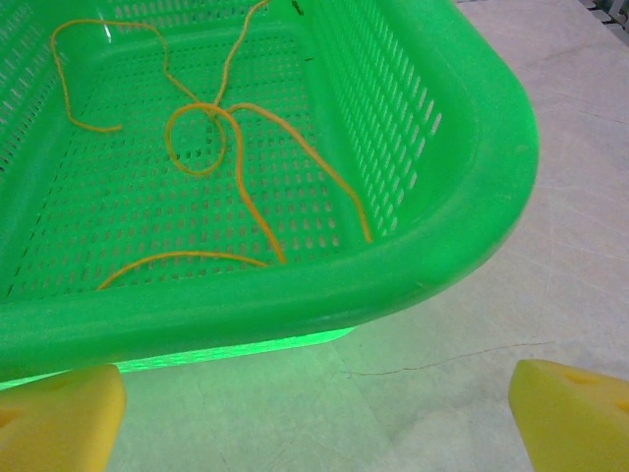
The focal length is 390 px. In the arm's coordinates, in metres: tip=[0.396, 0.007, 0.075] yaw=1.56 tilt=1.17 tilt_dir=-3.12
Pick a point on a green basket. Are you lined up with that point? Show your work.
Green basket: pixel (442, 226)
Going straight down, the gripper lands at: (316, 383)
Gap right in the picture: about 0.030 m
Gap up in the picture: about 0.021 m
Picture right, in the arm's axes = (cos(yaw), sin(yaw)) = (cos(1.56), sin(1.56)) = (0.011, 1.000)
Picture up, in the arm's axes = (-sin(yaw), cos(yaw)) = (-1.000, 0.011)
Move = gap right * picture right + gap up * picture up = 0.030 * (0.011, 1.000) + 0.021 * (-1.000, 0.011) = (-0.021, 0.030) m
Goal = tip + move = (0.396, 0.007) + (-0.021, 0.030) = (0.375, 0.037) m
Length of the move = sqrt((-0.021)^2 + 0.030^2) = 0.037 m
Lined up (within 0.02 m)? 0.037 >= 0.02, so no
